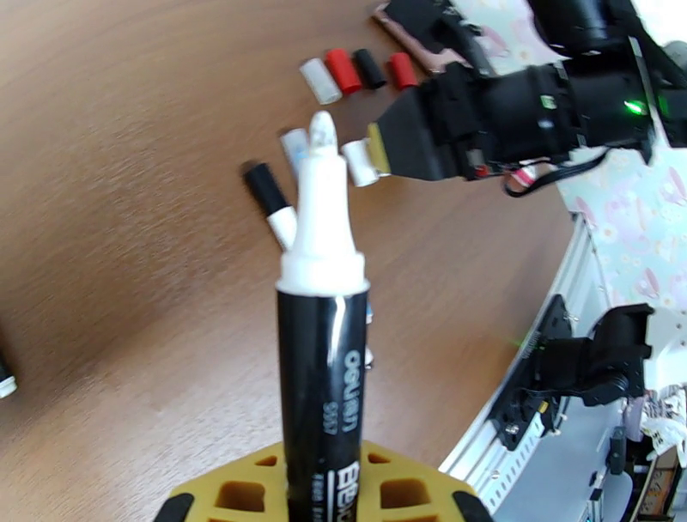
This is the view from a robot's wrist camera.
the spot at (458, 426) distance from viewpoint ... 27.2 cm
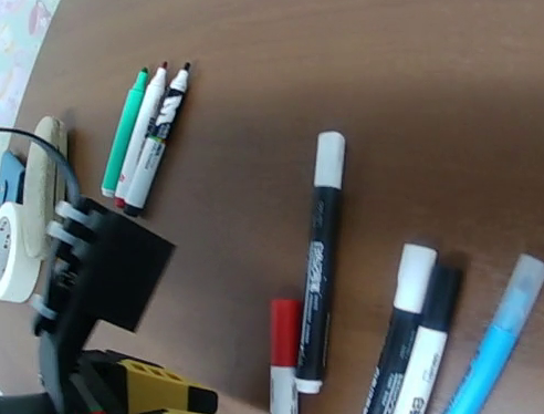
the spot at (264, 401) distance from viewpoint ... 26.7 cm
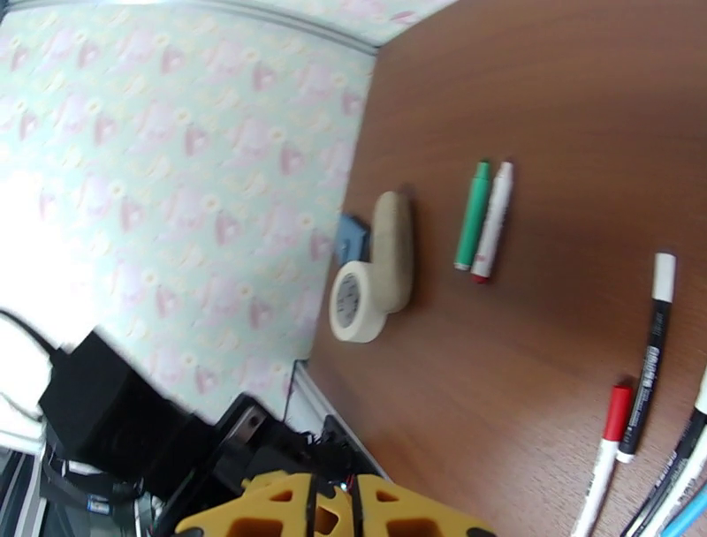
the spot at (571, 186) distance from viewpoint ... 26.3 cm
